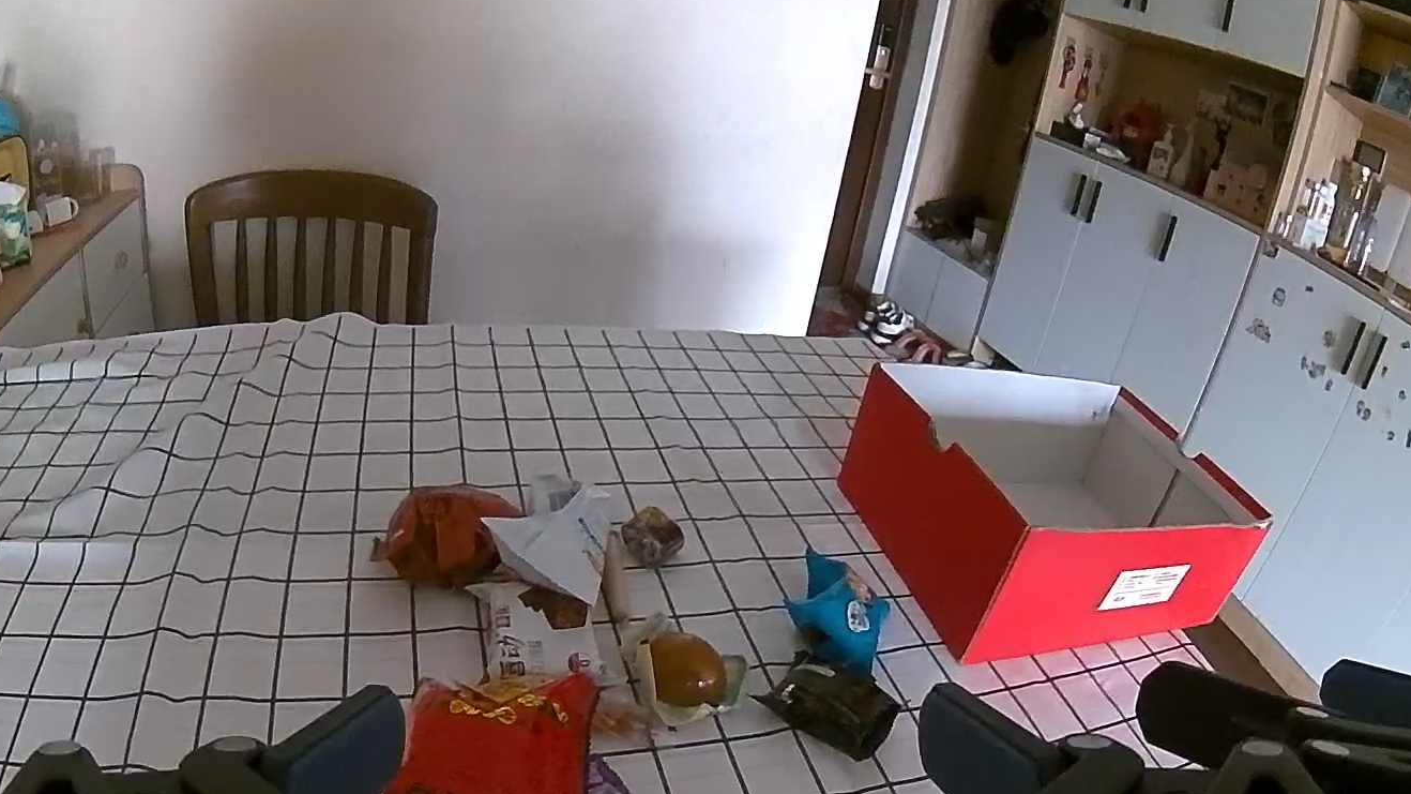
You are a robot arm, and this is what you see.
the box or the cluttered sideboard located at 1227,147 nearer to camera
The box
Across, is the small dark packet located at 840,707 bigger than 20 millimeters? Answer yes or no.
Yes
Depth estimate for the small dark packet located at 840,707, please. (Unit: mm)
~390 millimeters
